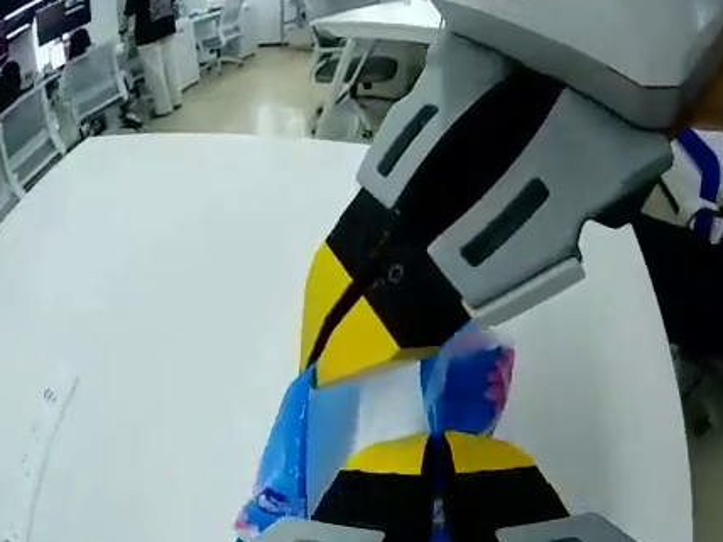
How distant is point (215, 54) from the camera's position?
3.407m

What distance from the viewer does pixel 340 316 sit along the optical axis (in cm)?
11.1

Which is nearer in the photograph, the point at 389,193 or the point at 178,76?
the point at 389,193

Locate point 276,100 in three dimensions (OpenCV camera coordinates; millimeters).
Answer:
(-767, -1386, 2672)

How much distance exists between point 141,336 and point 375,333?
11.76 inches

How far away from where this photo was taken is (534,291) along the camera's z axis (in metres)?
0.073

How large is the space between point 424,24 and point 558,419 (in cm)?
181.8

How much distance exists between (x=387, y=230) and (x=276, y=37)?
5.027 metres

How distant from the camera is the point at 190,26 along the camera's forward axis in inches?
105.15

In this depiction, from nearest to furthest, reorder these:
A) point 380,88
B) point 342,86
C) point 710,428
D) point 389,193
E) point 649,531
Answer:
point 389,193 < point 649,531 < point 710,428 < point 342,86 < point 380,88

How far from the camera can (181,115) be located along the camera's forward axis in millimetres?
2673

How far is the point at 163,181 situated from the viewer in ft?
1.542

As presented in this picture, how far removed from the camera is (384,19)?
60.40 inches

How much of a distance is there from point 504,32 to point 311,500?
149mm

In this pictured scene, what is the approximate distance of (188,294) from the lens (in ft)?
1.062

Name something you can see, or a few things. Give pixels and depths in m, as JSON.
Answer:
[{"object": "white table", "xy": [139, 313], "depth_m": 0.310}]

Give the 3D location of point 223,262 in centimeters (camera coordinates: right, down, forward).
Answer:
(-14.3, -0.9, 35.0)

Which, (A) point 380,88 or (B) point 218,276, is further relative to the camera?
(A) point 380,88
